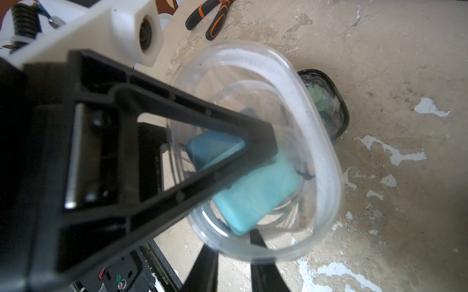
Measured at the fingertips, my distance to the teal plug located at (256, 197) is 3.7 cm.
